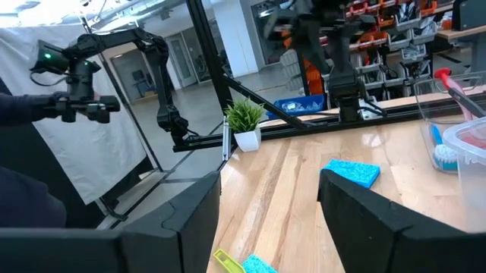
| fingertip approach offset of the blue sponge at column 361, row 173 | 33.2 centimetres |
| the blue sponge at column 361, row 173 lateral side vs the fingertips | Right |
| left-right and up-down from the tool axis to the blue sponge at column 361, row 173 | Right 22.1 centimetres, then down 17.8 centimetres |
